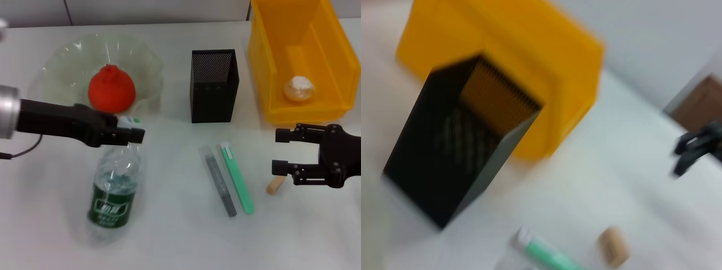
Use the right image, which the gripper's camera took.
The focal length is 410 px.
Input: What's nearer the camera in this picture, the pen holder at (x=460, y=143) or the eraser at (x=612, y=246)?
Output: The nearer one is the pen holder.
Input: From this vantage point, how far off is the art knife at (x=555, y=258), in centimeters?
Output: About 40.8cm.
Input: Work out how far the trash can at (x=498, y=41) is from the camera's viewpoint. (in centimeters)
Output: 42.2cm from the camera.
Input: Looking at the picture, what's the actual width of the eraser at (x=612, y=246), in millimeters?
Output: Best guess: 27mm.
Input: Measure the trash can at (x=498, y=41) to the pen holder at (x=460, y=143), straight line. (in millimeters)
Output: I get 148mm.
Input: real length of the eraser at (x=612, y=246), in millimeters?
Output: About 40mm.
